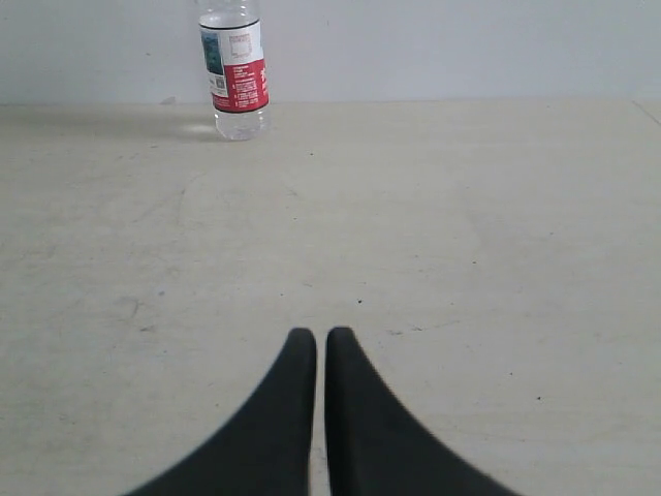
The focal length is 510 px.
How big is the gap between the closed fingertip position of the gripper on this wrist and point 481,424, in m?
0.211

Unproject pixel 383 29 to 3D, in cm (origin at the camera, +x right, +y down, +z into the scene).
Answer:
(6.5, -23.7, 61.4)

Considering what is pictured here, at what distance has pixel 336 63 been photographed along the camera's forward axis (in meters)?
0.640

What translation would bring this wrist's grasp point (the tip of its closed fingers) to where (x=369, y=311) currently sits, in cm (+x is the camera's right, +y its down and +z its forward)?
(2.9, 2.9, 24.6)

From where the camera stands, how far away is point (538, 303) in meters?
0.370

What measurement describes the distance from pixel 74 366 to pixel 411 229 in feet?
0.907

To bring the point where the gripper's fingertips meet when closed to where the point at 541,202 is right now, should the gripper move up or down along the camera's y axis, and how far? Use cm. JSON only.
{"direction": "up", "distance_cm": 5.5}

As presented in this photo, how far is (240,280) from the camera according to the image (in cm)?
39.7

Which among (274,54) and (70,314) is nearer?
(70,314)

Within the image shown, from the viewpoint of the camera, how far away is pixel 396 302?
1.225 feet

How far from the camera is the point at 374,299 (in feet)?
1.236

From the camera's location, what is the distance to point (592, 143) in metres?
0.571

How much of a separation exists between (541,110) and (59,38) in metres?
0.605

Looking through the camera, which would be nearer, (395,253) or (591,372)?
(591,372)

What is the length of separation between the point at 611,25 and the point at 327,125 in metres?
0.356

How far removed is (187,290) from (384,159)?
26.2 cm

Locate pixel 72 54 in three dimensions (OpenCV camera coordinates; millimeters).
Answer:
(-320, -216, 642)

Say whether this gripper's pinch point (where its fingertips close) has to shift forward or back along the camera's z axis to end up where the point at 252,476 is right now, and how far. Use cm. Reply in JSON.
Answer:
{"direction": "back", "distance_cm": 5.8}

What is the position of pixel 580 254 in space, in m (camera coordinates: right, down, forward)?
(0.203, 0.022, 0.413)

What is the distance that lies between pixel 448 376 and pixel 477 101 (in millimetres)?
453

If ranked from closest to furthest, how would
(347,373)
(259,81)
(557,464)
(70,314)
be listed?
(347,373) → (557,464) → (70,314) → (259,81)

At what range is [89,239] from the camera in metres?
0.444

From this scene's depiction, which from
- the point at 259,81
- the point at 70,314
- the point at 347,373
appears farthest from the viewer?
the point at 259,81

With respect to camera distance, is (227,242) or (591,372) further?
(227,242)

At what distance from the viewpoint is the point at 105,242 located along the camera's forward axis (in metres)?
0.440

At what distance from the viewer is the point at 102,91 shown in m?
0.672

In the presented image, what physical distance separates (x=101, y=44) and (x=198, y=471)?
680 millimetres
